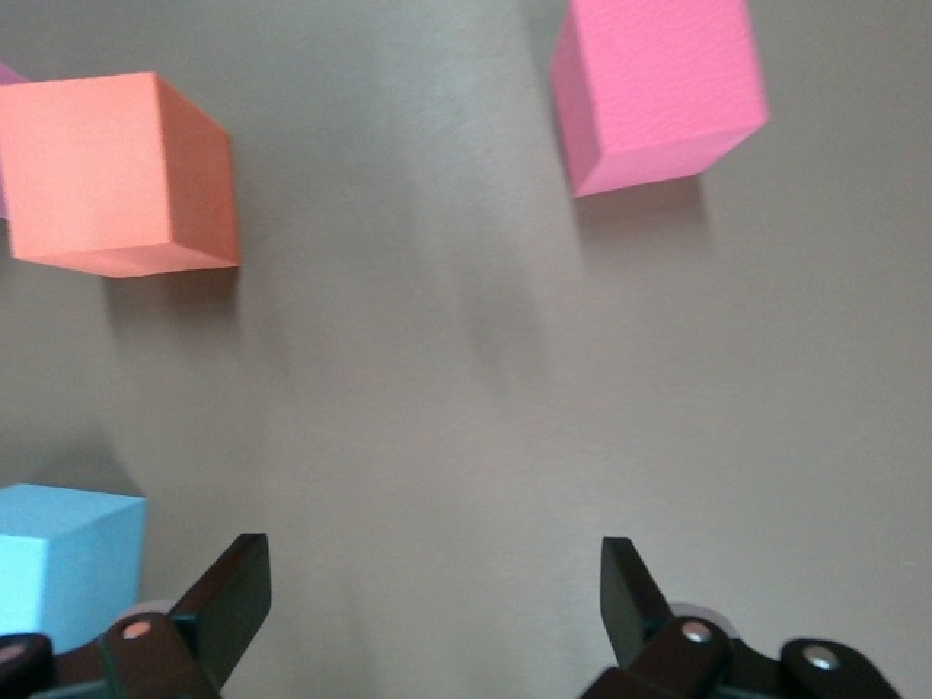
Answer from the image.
I need the distance from the fingertips to the red block at pixel (118,171). Reply in plain English. Answer: It measures 176 mm.
Please report the left/right offset of the blue block at pixel (69,542) from the gripper. Reply in plain English. Answer: 144 mm to the left to line up with the blue block at pixel (69,542).
The blue block at pixel (69,542): still ahead of the fingertips after they advance 90 mm in the direction they face? (Y/N) Answer: N.
